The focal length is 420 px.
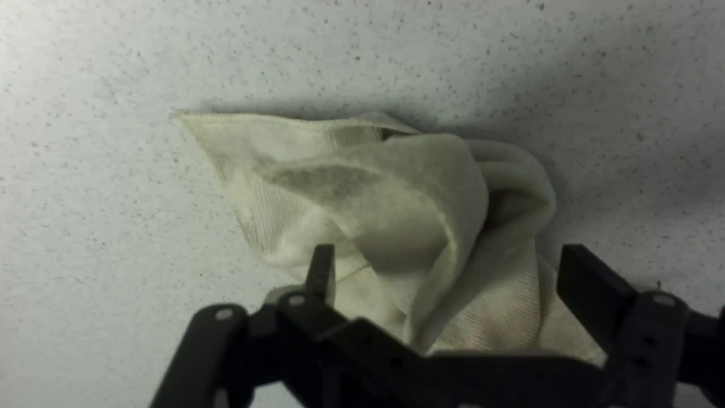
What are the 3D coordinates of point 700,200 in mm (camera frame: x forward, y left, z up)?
(203, -164, 2)

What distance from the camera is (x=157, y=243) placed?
9.76 inches

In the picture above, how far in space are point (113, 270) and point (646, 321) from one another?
279 mm

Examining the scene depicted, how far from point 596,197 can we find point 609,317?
0.319 ft

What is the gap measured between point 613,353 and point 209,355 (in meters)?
0.087

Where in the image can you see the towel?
(408,193)

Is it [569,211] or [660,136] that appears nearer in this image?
[660,136]

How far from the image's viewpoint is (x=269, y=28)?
17.7cm

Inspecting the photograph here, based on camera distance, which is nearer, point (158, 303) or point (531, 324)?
point (531, 324)

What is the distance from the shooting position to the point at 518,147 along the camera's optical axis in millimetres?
194

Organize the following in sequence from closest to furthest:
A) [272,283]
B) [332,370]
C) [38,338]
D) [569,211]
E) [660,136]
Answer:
[332,370] < [660,136] < [569,211] < [272,283] < [38,338]

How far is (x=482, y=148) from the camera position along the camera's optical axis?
0.187m

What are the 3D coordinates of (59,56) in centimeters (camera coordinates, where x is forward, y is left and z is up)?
(19.2, 14.0, 6.8)

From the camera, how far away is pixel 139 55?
0.618 ft

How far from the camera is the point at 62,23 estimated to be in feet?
0.602

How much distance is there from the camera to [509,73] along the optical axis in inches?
7.04

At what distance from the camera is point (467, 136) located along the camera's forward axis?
0.196m

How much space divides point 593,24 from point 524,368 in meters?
0.143
